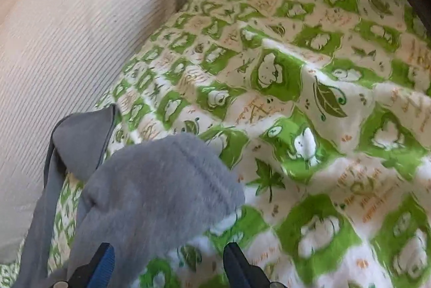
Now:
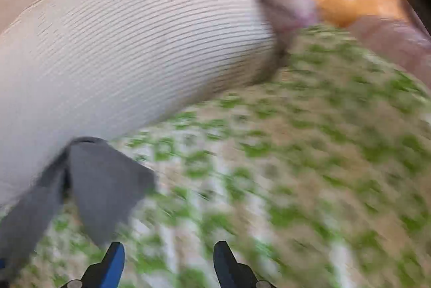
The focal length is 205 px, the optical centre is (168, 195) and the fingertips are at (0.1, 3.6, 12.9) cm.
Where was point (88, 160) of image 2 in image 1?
[67, 130]
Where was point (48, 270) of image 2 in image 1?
[63, 239]
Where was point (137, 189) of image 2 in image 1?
[106, 124]
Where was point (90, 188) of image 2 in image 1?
[73, 145]
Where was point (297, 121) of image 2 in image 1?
[207, 10]
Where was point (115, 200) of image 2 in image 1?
[93, 139]
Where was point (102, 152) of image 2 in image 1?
[76, 119]
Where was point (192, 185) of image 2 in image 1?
[143, 94]
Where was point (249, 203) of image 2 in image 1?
[187, 73]
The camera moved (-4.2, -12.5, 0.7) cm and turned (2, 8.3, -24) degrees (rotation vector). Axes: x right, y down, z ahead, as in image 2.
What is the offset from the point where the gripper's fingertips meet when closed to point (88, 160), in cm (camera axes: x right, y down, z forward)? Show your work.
Same point in image 1: (67, 130)
Lens distortion: too large to triangulate
Depth ≈ 29.3 cm
Right of the camera ≈ -12.1 cm
Down from the camera ≈ -5.3 cm
Offset = (right, down, depth) − fingertips = (-12.1, -5.3, 29.3) − (0.1, 3.6, 12.9) = (-12.2, -8.9, 16.4) cm
Would closing now pinch that exact spot? no
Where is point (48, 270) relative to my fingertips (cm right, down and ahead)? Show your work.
Same point in image 1: (63, 239)
Lens distortion: too large to triangulate
Depth ≈ 27.2 cm
Right of the camera ≈ -19.3 cm
Down from the camera ≈ 11.9 cm
Offset = (right, down, depth) − fingertips = (-19.3, 11.9, 27.2) − (0.1, 3.6, 12.9) = (-19.4, 8.3, 14.3) cm
Would closing now pinch that exact spot? no
